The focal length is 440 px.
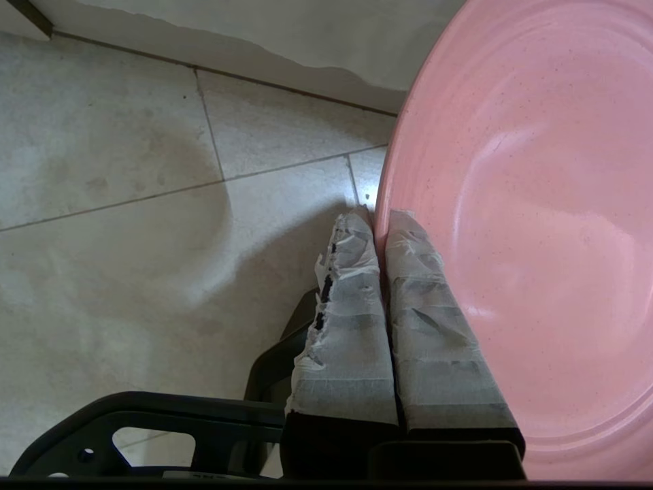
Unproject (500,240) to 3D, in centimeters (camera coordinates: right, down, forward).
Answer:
(6.4, -0.2, 16.0)

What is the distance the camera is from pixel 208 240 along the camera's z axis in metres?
0.633

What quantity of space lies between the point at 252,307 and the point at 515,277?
530mm

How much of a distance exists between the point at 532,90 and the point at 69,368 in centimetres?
66.8

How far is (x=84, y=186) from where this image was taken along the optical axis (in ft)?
1.956

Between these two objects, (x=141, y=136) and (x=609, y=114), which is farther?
(x=141, y=136)

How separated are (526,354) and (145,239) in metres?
0.557

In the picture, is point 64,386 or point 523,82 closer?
point 523,82

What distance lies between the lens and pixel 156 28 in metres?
0.452

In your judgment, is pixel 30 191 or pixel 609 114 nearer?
pixel 609 114

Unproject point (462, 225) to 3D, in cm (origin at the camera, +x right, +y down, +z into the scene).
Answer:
(4.7, -0.7, 15.3)

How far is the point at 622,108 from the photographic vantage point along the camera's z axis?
0.533 ft

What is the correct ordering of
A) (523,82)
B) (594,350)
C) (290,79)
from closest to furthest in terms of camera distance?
1. (523,82)
2. (594,350)
3. (290,79)

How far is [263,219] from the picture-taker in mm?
645

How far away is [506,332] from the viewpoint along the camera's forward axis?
16.4cm

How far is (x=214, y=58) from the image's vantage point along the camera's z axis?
525mm

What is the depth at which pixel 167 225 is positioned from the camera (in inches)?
24.44

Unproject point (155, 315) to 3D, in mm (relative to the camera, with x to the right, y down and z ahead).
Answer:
(-240, 100, 629)

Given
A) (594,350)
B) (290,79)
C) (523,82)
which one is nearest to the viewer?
(523,82)

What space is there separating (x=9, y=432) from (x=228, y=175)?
1.507 ft

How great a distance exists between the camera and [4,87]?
22.36 inches

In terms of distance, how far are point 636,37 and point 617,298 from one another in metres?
0.099

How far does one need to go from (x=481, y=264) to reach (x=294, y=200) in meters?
0.509
